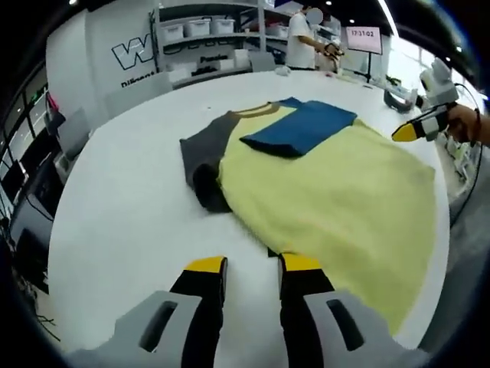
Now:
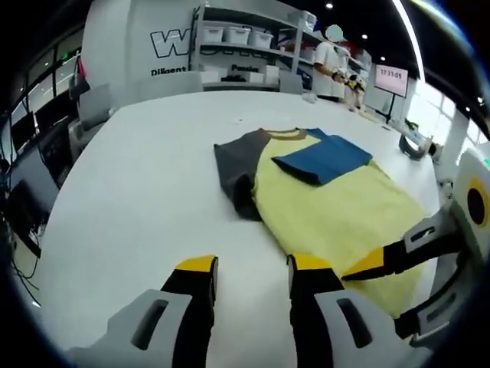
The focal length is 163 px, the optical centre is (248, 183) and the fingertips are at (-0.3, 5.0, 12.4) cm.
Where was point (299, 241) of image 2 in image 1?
[279, 224]
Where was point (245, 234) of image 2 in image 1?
[216, 229]
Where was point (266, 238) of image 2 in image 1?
[238, 229]
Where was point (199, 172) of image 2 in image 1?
[167, 172]
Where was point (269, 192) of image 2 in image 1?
[238, 177]
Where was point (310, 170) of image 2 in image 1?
[283, 142]
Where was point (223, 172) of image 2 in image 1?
[188, 166]
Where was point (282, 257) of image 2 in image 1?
[259, 247]
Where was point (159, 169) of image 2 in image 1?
[132, 178]
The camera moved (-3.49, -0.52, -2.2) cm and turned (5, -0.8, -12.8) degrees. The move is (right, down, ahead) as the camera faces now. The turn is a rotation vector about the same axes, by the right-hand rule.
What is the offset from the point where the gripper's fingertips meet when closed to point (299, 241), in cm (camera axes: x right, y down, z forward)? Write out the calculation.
In image 1: (279, 224)
Lens distortion: too large to triangulate
Estimated depth ≈ 15.8 cm
Right of the camera ≈ 5.4 cm
Down from the camera ≈ 6.0 cm
From the fingertips = (right, down, depth) - fingertips = (5.4, 6.0, 15.8) - (-0.3, 5.0, 12.4) = (5.7, 1.0, 3.4) cm
Between the fingers? no
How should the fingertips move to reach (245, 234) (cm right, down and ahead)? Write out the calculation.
In image 1: (216, 229)
Lens distortion: small
Without the rotation = (216, 229) rotated by (-5, 0.8, 12.8) degrees = (206, 236)
Parallax in x = 206 - 245 = -39 px
Pixels from centre = 206 - 248 = -42 px
Depth = (focal length · move right - pixels from centre · move ahead) / parallax = (163 · (-3.49) - (-42) · (-2.2)) / (-39) = (-568.87 - 92.4) / (-39) = -661.27 / (-39) = 17.0 cm
Right of the camera = (x - centre x) · depth / focal length = (245 - 248) · 17.0 / 163 = -0.3 cm
Down from the camera = (y - centre y) · depth / focal length = (234 - 183) · 17.0 / 163 = 5.3 cm
From the fingertips = (right, down, depth) - fingertips = (-0.3, 5.3, 17.0) - (-0.3, 5.0, 12.4) = (0.0, 0.3, 4.6) cm
Between the fingers? no
